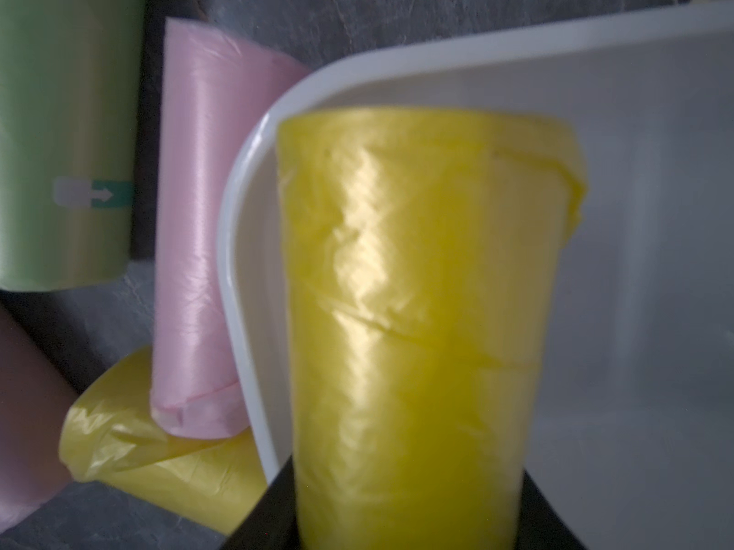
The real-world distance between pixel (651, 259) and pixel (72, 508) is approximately 351 mm.
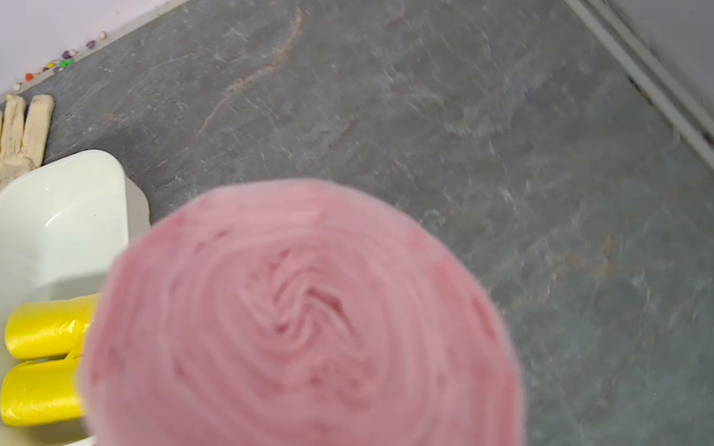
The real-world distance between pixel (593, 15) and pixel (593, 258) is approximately 219 mm.
